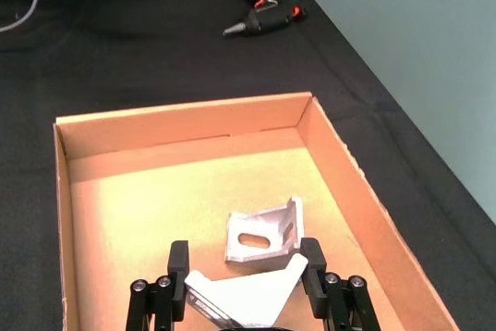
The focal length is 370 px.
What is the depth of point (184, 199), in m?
0.268
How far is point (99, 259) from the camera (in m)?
0.230
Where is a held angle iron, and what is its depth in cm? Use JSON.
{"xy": [241, 298], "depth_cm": 13.6}
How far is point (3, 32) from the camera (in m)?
0.345
